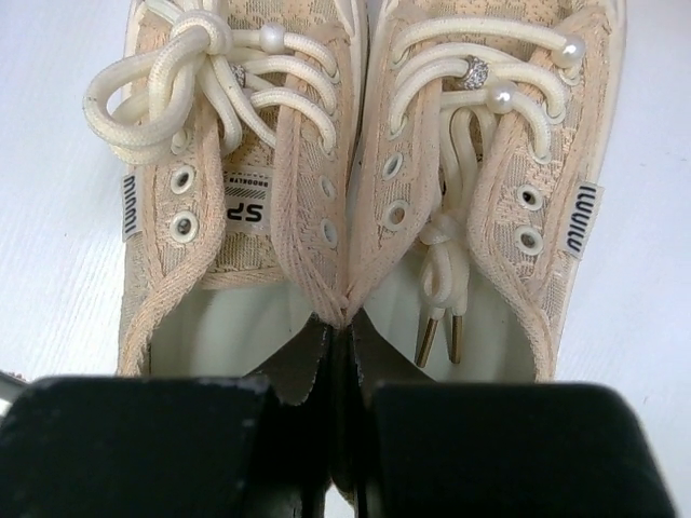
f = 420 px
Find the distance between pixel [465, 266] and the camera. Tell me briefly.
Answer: Along the camera's viewing axis, pixel [465, 266] is 13.6 cm out.
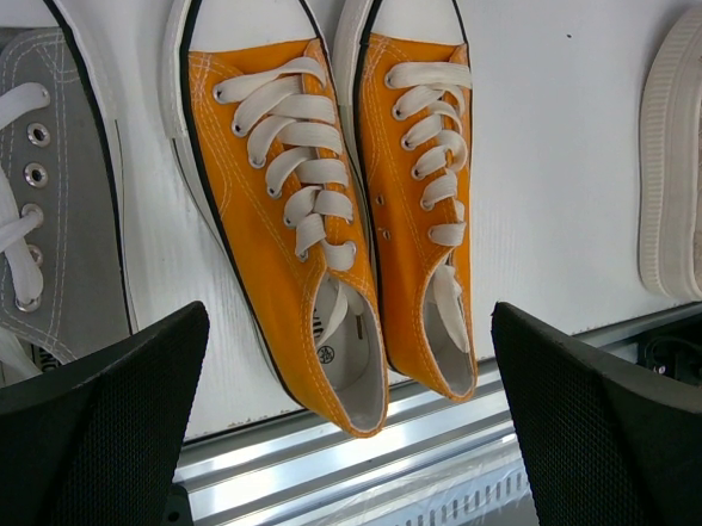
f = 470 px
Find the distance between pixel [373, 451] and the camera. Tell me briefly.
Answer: Along the camera's viewing axis, pixel [373, 451] is 33.7 cm out.
